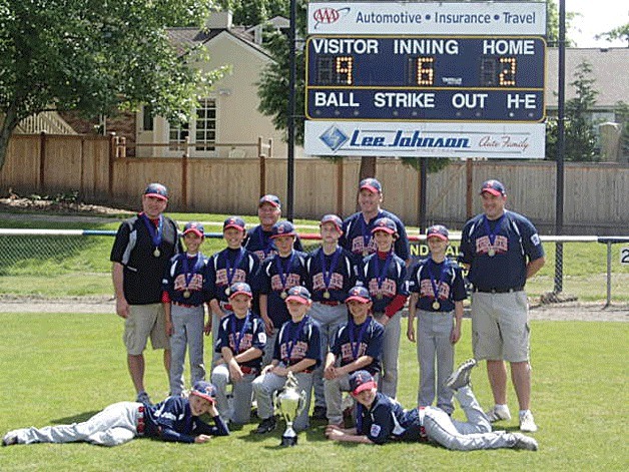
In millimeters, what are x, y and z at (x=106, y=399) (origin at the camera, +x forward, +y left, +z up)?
(8844, 1911, -1502)

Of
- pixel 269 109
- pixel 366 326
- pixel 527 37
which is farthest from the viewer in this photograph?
pixel 269 109

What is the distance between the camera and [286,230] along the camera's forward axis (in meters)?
8.38

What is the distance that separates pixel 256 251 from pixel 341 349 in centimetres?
143

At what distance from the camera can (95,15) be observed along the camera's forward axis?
83.0ft

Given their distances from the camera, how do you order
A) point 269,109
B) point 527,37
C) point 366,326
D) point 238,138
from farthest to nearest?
point 238,138 → point 269,109 → point 527,37 → point 366,326

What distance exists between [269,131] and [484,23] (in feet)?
62.5

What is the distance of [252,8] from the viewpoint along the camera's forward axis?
166 feet

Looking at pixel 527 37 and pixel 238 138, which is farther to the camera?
pixel 238 138

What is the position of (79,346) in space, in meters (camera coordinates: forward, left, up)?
(11.98, 2.93, -1.37)

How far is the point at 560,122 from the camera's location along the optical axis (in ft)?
55.8

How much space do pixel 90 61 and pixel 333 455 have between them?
19.4 metres

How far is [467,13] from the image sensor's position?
16438mm

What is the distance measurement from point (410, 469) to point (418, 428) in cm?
84

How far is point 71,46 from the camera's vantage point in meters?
24.6

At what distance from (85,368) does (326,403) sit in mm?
3456

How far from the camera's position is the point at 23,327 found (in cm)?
1352

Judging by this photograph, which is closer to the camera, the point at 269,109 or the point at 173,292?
the point at 173,292

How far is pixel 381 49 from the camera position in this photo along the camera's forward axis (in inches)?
639

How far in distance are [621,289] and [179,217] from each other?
507 inches

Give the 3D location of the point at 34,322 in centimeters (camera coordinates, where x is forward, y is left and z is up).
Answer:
(1399, 407, -125)

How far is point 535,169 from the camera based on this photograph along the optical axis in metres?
29.9
